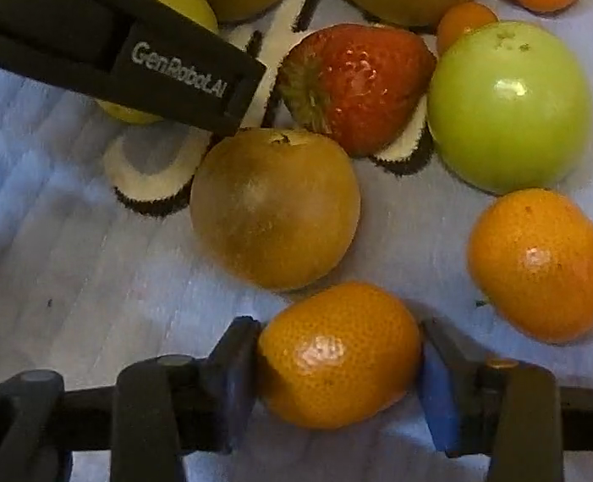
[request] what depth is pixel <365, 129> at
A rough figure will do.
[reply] 174 mm
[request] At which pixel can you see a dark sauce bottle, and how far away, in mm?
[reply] can't see any dark sauce bottle
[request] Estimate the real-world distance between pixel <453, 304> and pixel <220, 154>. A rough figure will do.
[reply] 72 mm
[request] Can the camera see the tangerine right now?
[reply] yes
